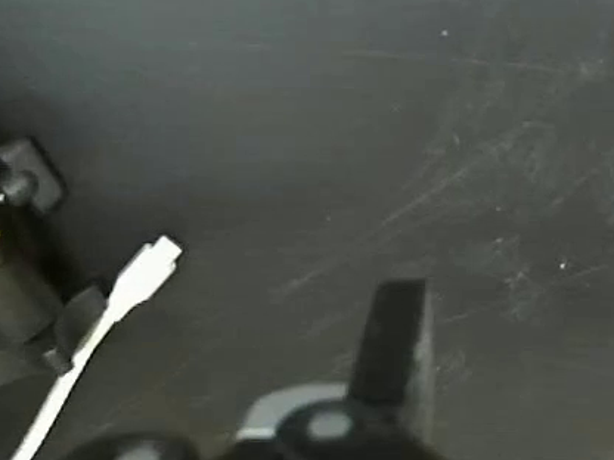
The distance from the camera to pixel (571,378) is 366 mm.
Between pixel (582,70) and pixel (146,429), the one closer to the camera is pixel (582,70).
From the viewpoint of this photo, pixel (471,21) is 304 mm away.
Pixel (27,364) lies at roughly 349 mm from the camera.
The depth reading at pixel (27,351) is 346 mm.
